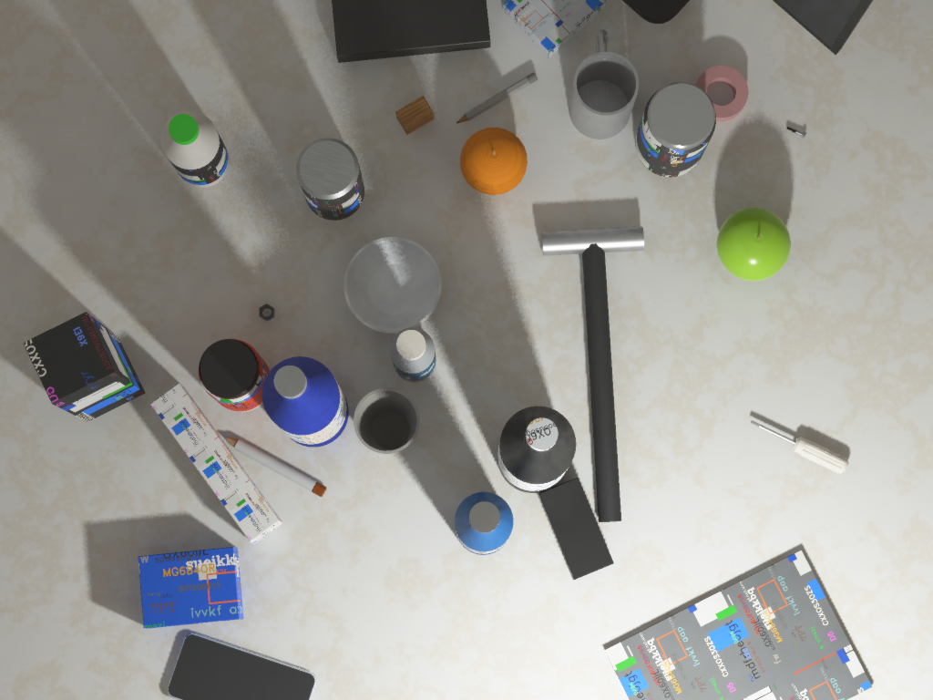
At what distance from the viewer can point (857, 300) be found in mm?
2251

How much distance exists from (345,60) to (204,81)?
15.9cm

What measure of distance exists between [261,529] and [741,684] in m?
0.536

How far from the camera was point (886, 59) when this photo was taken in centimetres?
228.5

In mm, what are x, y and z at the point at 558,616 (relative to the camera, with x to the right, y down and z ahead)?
(99, 286, 2207)

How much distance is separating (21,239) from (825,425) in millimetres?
903

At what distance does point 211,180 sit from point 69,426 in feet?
1.012

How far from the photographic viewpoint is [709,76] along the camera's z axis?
2.264 metres

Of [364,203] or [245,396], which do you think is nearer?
[245,396]

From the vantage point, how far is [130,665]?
2201 millimetres

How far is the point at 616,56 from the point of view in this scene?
85.58 inches

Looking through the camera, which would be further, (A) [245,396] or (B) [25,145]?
(B) [25,145]

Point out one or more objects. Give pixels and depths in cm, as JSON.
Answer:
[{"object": "bottle", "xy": [536, 448], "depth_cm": 193.2}, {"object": "can", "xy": [331, 179], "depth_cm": 214.5}]

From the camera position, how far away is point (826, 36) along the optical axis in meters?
2.157

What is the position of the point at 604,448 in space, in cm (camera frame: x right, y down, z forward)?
(14.8, 10.6, 220.5)

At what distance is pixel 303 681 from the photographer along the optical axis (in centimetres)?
219.1

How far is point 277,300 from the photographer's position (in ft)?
7.388
